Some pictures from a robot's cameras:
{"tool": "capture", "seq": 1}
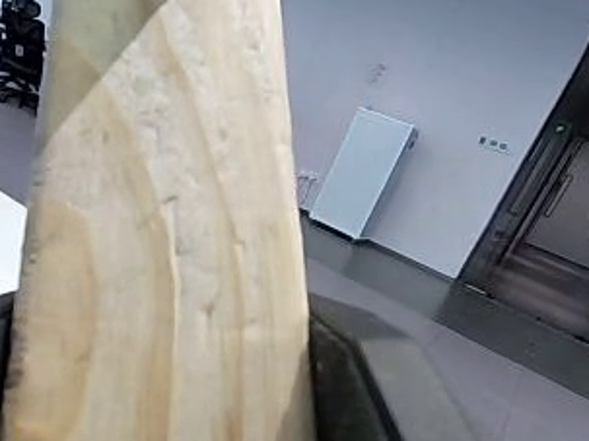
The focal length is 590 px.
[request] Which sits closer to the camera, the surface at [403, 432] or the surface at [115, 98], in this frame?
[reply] The surface at [403, 432].
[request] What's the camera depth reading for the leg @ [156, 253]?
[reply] 0.082 metres.
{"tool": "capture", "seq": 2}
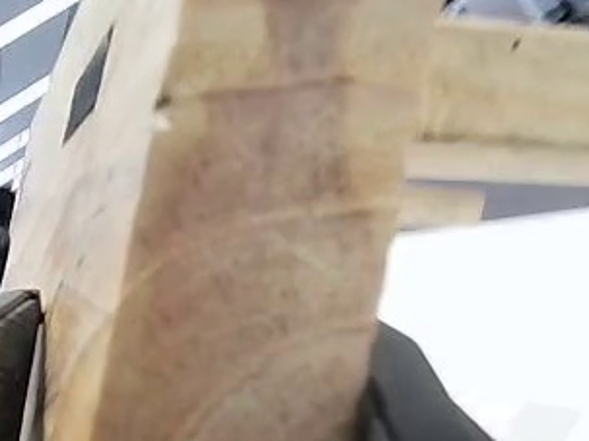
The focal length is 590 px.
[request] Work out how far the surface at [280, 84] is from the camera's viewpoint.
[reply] 0.066 metres.
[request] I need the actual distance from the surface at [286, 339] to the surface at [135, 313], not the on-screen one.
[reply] 0.016 metres.
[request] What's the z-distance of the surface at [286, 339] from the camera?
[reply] 0.063 metres.
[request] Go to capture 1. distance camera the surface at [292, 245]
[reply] 0.089 metres.
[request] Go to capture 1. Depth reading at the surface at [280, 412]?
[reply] 0.078 metres.
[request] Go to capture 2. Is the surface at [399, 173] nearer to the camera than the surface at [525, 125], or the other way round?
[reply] The surface at [399, 173].
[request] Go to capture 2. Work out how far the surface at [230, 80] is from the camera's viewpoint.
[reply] 0.065 metres.
